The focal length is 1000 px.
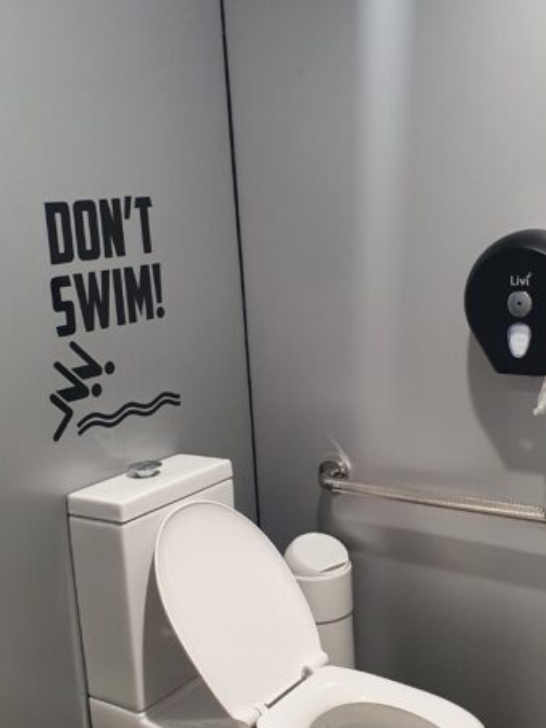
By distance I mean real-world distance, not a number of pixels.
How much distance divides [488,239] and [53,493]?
1056 mm

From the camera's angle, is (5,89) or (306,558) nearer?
(5,89)

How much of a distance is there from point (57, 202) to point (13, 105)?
200mm

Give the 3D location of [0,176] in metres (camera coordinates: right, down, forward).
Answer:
(-0.51, -0.35, 1.93)

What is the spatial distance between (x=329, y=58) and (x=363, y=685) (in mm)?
1385

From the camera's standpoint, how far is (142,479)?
7.08ft

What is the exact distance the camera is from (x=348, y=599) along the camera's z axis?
2.35 m

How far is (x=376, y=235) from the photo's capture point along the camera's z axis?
90.6 inches

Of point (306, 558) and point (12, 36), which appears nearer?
point (12, 36)

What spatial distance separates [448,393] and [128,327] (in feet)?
2.39

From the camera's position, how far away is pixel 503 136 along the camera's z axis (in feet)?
6.83

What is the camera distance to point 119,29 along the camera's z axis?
7.14ft

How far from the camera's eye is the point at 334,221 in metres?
2.36

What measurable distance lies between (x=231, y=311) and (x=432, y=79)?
75 cm

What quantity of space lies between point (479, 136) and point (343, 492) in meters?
0.89

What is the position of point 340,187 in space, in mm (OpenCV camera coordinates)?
(158, -409, 2339)

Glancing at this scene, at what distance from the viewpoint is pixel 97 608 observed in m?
2.09

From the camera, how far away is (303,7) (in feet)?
7.60

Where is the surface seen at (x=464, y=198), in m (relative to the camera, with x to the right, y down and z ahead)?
(0.41, -0.36, 2.16)

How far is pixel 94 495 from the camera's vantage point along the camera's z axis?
207 cm

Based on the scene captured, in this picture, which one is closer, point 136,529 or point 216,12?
point 136,529
